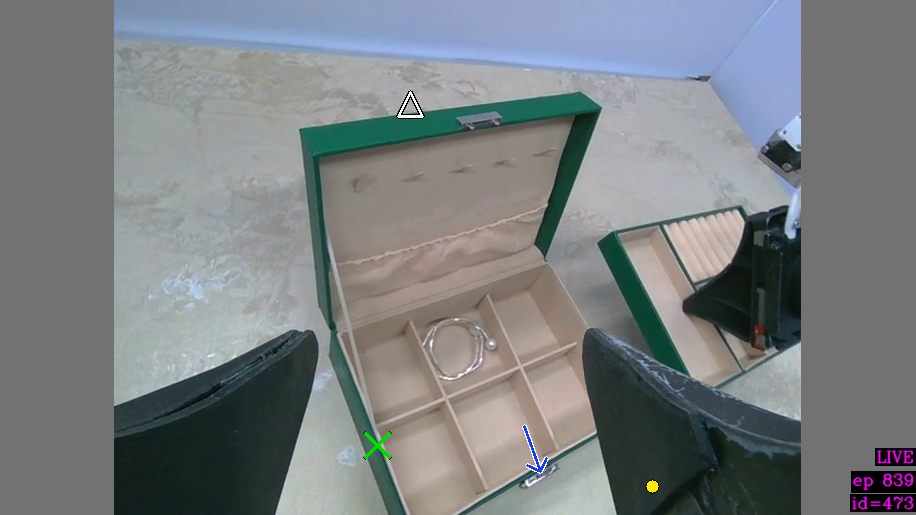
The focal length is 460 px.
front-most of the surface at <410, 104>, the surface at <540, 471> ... the surface at <540, 471>
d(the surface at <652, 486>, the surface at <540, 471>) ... 12 inches
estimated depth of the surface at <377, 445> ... 14 inches
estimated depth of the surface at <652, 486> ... 4 inches
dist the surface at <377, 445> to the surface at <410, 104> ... 18 inches
